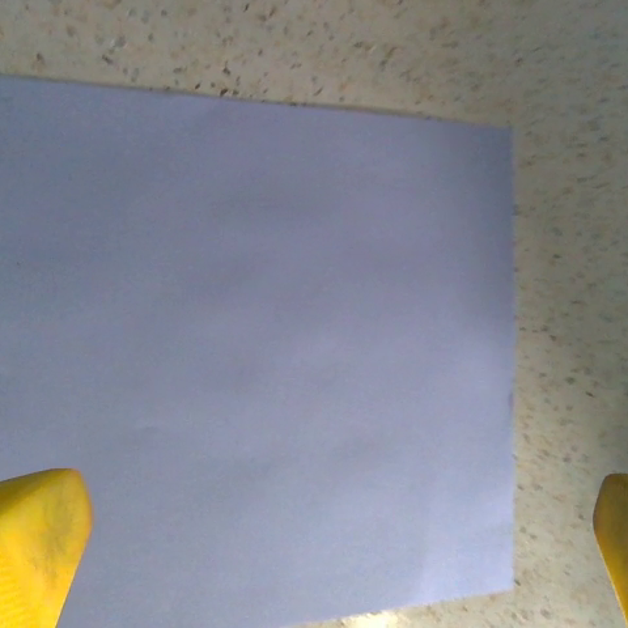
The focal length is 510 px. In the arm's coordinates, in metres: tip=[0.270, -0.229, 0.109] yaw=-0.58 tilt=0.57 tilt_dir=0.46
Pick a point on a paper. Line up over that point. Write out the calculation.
Paper: pixel (251, 297)
Where the gripper would land: (258, 410)
Offset right in the picture ≈ -0.002 m
Offset up in the picture ≈ 0.042 m
Picture right, in the arm's axes = (cos(yaw), sin(yaw)) = (cos(-0.58), sin(-0.58)) = (0.836, -0.548)
Picture up, in the arm's axes = (-sin(yaw), cos(yaw)) = (0.548, 0.836)
Move = offset right · picture right + offset up · picture up = -0.002 · (0.836, -0.548) + 0.042 · (0.548, 0.836) = (0.021, 0.036) m
Goal = tip + move = (0.270, -0.229) + (0.021, 0.036) = (0.291, -0.193) m
Distance to move = √(0.021² + 0.036²) = 0.042 m
Lined up to begin with (within 0.02 m)? 0.042 ≥ 0.02, so no
